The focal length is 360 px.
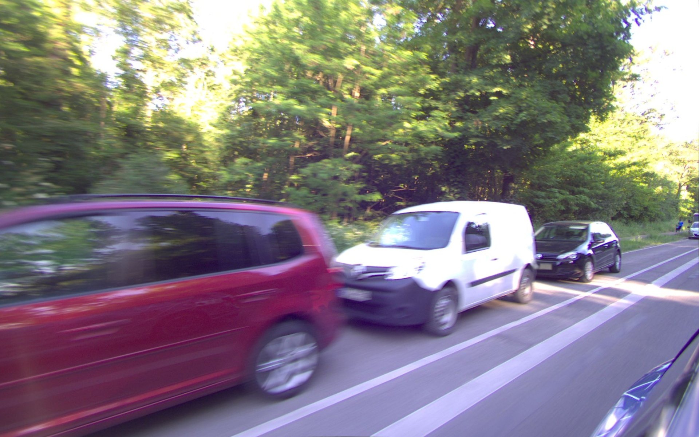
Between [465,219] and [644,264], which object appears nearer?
[465,219]

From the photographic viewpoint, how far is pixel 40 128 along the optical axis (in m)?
10.2

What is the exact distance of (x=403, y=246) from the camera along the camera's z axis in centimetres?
511

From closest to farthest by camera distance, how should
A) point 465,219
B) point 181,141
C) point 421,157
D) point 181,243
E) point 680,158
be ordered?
point 181,243 → point 465,219 → point 181,141 → point 421,157 → point 680,158

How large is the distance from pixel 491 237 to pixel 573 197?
24654 millimetres

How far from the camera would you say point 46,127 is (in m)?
9.98

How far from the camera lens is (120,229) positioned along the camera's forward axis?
7.69 ft

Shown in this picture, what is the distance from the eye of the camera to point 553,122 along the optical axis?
13.6 meters

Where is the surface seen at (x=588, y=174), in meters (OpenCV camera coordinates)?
(17.30, -2.71, 25.68)

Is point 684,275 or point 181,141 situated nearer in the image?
point 684,275

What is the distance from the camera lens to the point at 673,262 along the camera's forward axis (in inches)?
489

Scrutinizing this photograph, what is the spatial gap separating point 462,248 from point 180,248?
370 centimetres

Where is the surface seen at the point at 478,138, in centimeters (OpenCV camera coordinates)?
(547, -300, 1480)

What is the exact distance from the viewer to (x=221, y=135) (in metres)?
20.5

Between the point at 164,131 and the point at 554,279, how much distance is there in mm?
13089

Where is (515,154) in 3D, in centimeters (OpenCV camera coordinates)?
(864, -293, 1831)

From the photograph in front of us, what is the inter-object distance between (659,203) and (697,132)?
40868 millimetres

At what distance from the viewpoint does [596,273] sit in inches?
389

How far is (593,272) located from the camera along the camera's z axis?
8.71 m

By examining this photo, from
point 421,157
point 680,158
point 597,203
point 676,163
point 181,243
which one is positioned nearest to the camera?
point 181,243

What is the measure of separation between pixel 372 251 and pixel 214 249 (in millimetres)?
2828

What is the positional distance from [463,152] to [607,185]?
67.5ft

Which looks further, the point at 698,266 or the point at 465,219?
the point at 698,266
